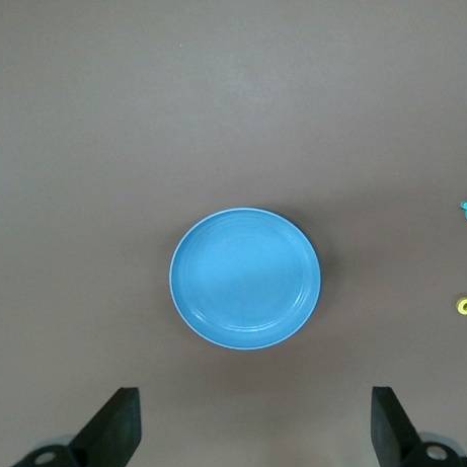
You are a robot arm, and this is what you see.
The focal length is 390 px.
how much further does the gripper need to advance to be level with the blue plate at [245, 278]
About 14.6 inches.
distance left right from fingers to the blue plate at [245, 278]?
Left by 1.5 inches.
